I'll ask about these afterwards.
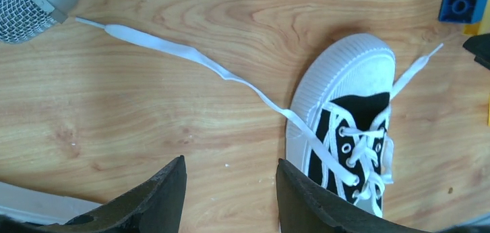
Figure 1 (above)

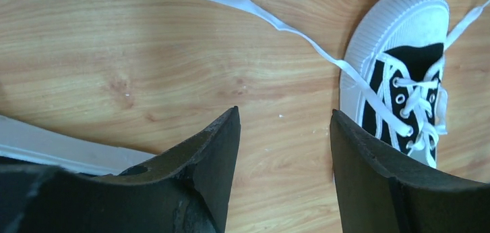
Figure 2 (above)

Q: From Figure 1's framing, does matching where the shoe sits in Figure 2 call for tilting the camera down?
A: Yes.
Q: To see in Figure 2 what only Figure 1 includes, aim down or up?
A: Up.
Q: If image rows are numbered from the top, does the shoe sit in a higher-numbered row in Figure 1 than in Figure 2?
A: Yes.
